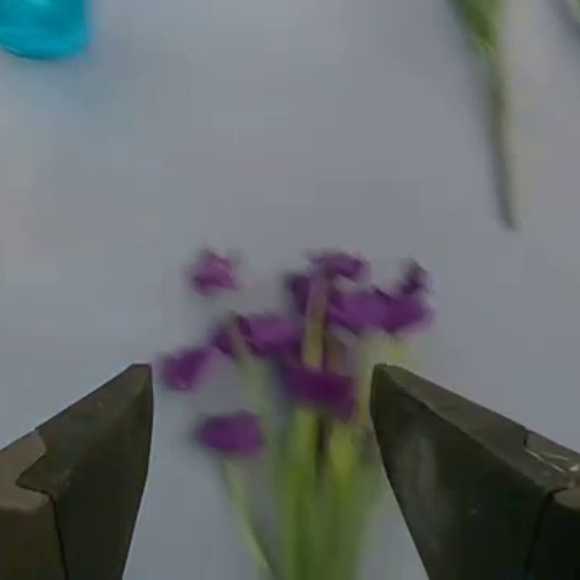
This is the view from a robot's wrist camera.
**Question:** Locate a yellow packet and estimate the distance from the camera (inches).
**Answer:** Can't see any yellow packet.

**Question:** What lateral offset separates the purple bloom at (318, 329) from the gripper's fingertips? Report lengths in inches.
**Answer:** Right 1.6 inches.

